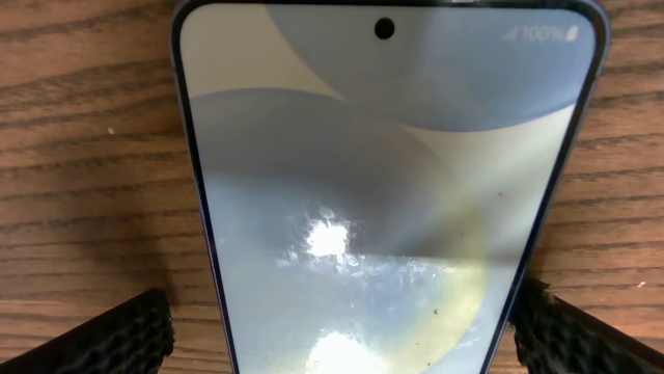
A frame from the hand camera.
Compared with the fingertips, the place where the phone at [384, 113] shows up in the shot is higher.
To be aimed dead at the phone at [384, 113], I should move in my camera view up.
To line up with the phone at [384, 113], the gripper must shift right.
